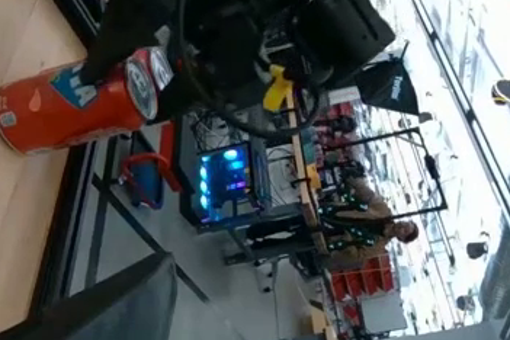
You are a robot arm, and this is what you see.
Along the gripper's pointing direction, the red can at pixel <57, 114> lies ahead of the fingertips by 29.2 centimeters.
The red can at pixel <57, 114> lies to the gripper's left.
